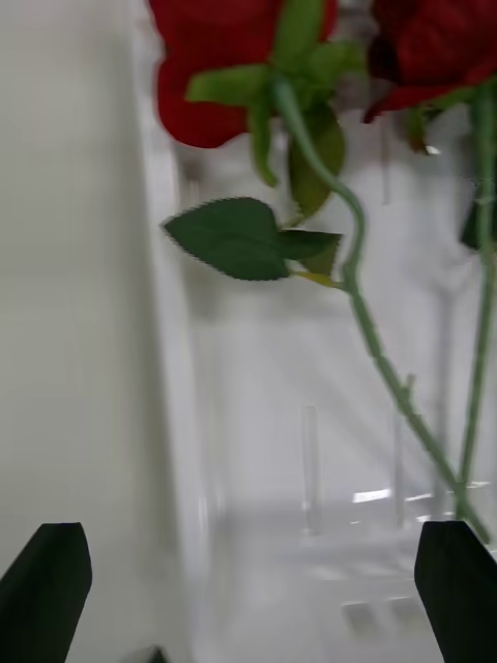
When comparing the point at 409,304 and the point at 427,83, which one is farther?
the point at 409,304

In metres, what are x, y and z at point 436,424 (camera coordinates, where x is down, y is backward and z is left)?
(0.051, -0.224, -0.107)

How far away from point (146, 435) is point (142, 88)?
7.26 inches

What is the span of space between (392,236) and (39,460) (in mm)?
228

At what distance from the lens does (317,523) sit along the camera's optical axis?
0.230 meters

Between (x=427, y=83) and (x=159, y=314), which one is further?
(x=159, y=314)

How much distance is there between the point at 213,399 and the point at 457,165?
17.9 centimetres

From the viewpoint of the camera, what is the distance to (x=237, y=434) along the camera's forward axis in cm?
22.6

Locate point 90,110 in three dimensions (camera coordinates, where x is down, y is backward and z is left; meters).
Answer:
(-0.116, -0.211, 0.080)

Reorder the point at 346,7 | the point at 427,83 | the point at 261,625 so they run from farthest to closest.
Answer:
1. the point at 261,625
2. the point at 346,7
3. the point at 427,83

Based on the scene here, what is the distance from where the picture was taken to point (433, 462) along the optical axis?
22.7cm

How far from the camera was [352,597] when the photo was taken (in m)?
0.232

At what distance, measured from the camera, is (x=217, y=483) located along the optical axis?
0.227 meters

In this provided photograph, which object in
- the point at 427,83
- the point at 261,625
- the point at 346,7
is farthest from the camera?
the point at 261,625

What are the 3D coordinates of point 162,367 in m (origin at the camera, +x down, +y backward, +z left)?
(0.019, -0.222, 0.044)

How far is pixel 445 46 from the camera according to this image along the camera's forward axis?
16.1 centimetres

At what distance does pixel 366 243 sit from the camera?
8.45 inches

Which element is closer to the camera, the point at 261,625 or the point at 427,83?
the point at 427,83

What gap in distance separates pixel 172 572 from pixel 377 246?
0.712 feet

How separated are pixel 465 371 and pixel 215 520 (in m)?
0.162

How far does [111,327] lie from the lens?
22.1cm

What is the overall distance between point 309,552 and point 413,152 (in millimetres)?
226

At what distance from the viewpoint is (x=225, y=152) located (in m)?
0.213
